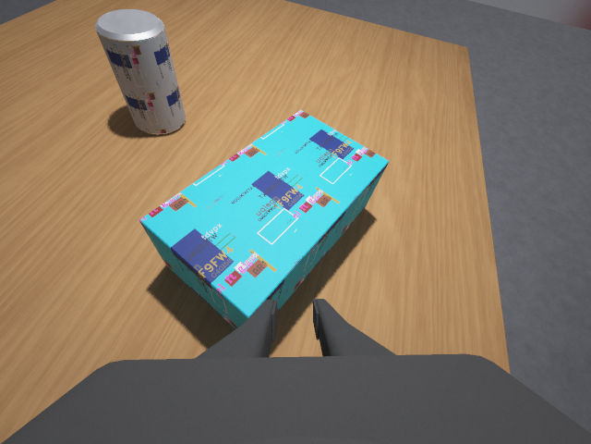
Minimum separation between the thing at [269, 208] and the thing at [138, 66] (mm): 148 mm
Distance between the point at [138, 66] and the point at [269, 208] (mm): 222 mm
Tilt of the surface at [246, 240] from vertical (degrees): 90°
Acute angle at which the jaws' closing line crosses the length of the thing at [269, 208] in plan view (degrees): 51°
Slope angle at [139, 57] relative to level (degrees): 90°
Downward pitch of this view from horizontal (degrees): 55°
